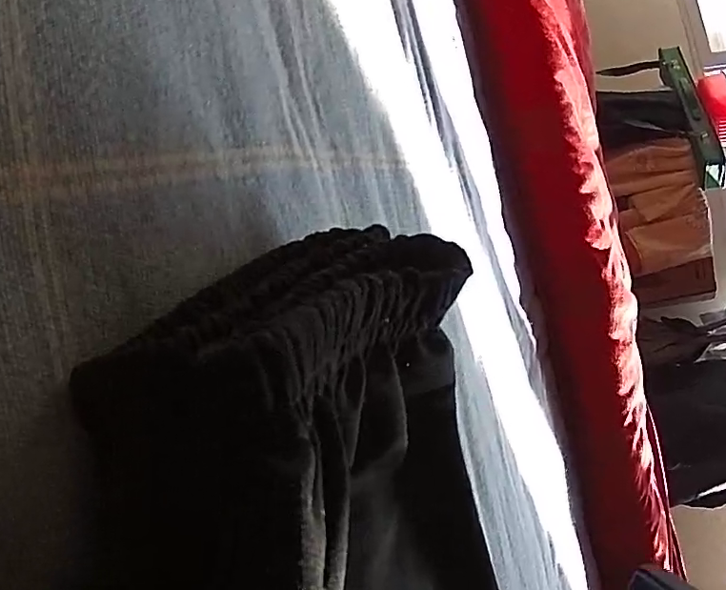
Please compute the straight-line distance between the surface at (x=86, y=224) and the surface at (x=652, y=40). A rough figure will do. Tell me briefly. About 98 in.
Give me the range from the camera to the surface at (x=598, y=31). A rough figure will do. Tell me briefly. Roughly 88 in.
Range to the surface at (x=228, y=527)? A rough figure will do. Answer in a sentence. It's roughly 4 in from the lens.
